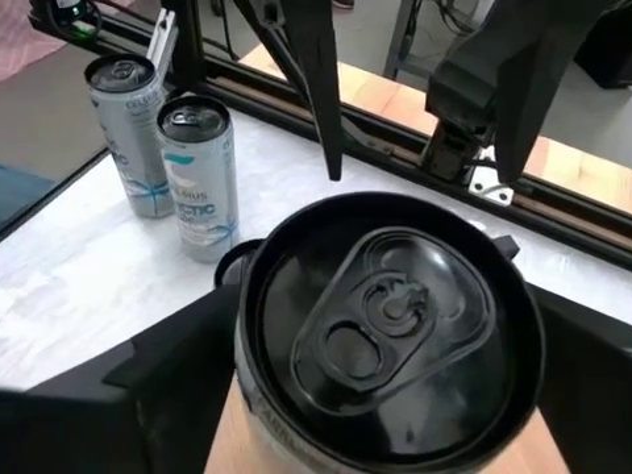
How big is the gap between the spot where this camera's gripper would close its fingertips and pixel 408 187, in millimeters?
426

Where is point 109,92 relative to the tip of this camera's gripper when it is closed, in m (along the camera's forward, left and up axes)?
(0.232, 0.177, 0.132)

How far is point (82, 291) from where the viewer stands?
40.1 cm

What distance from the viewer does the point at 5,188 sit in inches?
23.01

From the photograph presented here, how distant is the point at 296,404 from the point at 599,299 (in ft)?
1.55

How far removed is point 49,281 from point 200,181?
0.19 metres

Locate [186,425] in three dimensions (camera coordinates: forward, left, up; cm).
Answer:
(7.7, 2.3, -3.4)

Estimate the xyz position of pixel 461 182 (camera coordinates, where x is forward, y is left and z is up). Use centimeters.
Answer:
(50.0, -17.3, 6.5)

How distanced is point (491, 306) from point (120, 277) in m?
0.40

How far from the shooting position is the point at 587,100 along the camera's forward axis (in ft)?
7.01

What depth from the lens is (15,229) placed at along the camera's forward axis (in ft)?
1.44

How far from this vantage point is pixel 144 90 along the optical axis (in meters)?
0.35

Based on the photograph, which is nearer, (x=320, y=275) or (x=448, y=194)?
(x=320, y=275)

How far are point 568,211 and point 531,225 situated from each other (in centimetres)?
6.0

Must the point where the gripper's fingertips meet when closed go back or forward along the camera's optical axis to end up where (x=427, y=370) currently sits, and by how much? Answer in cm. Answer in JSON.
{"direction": "back", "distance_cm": 2.7}

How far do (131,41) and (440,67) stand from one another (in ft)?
1.54

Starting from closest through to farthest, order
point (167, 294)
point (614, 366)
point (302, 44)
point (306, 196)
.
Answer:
1. point (614, 366)
2. point (302, 44)
3. point (167, 294)
4. point (306, 196)

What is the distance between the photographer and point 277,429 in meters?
0.08

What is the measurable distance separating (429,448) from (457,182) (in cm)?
45.9

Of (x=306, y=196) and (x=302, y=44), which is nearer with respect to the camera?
(x=302, y=44)

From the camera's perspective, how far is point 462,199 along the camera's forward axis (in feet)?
1.66

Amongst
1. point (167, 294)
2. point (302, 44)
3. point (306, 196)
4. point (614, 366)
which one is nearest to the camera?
point (614, 366)

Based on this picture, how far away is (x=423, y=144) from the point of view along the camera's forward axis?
1.768ft

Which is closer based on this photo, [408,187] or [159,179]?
[159,179]

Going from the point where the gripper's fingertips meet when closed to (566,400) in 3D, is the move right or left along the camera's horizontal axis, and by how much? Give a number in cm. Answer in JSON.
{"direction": "right", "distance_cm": 3.4}

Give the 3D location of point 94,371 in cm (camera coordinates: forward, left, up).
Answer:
(6.4, 3.3, -2.0)

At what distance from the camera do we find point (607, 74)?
87.45 inches
